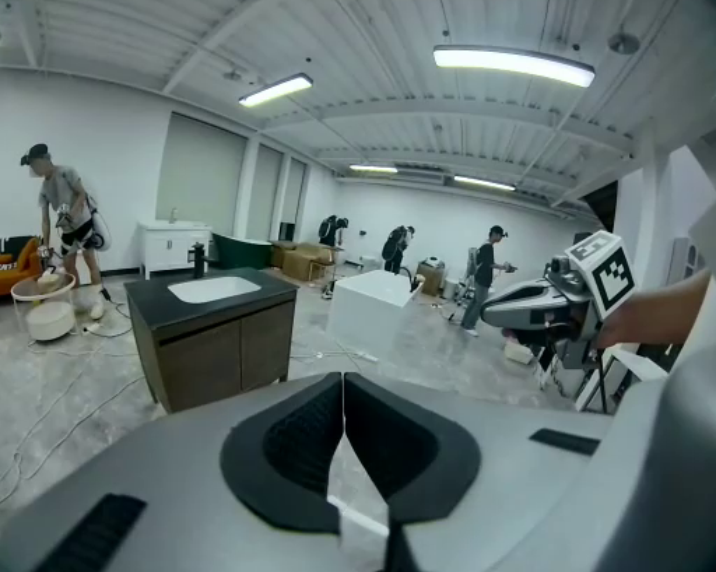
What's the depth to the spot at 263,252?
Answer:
3.72 meters
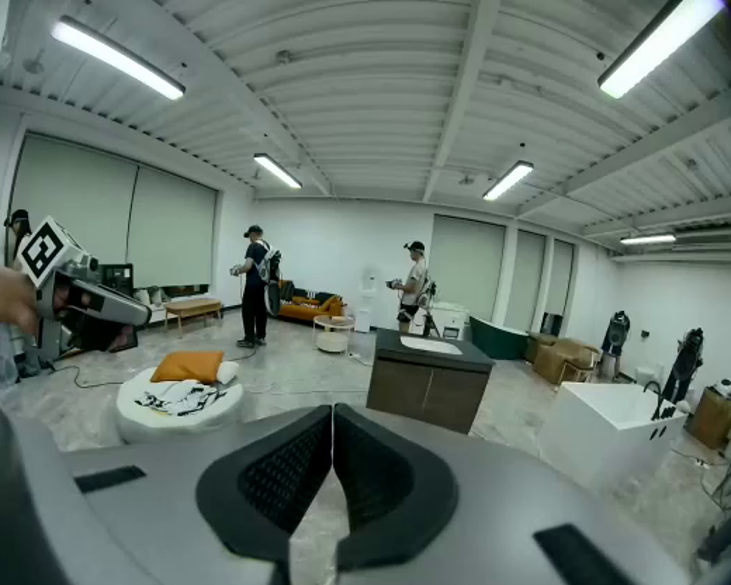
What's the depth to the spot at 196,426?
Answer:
0.83 meters
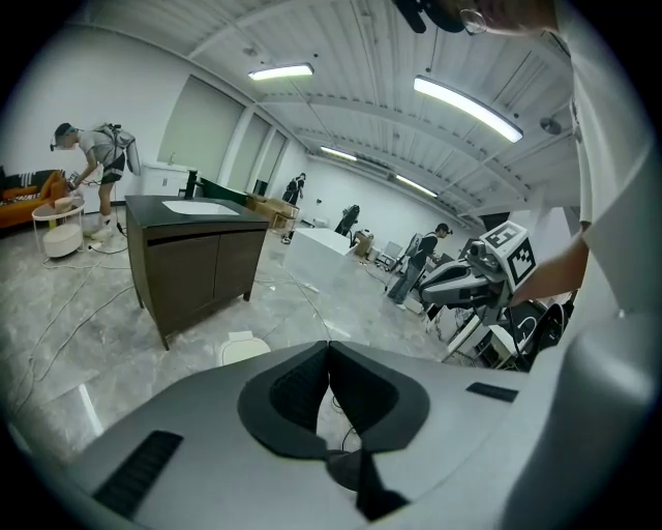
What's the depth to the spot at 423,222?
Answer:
4.46 meters
